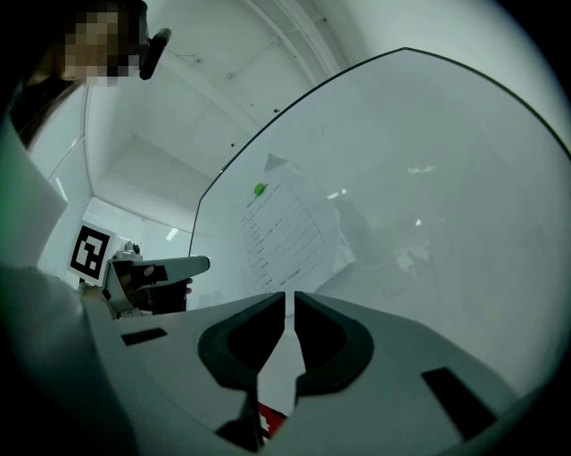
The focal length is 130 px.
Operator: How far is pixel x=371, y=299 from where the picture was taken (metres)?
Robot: Somewhere near 0.120 m.
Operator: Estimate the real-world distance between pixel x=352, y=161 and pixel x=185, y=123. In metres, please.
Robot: 2.919 m
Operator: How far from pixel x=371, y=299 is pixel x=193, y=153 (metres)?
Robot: They're about 3.352 m apart.
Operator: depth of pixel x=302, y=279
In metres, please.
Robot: It's about 0.179 m away.
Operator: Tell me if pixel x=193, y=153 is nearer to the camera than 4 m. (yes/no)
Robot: yes
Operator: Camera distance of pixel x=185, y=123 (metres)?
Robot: Pixel x=185, y=123 sits about 1.657 m away.
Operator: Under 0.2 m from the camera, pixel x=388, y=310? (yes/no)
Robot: yes
